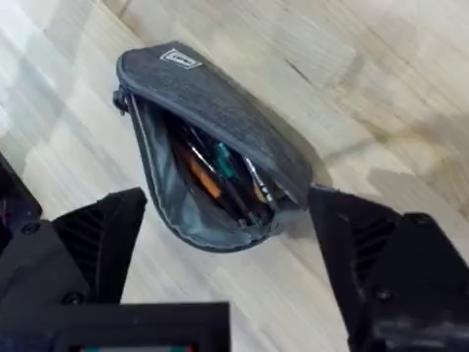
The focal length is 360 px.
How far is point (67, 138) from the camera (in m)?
0.485
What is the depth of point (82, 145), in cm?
47.5
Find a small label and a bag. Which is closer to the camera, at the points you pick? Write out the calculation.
Small label: at (175, 57), depth: about 34.6 cm
Bag: at (173, 88), depth: about 29.9 cm
Comparison: 29.9 < 34.6
Answer: bag
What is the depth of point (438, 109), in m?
0.292
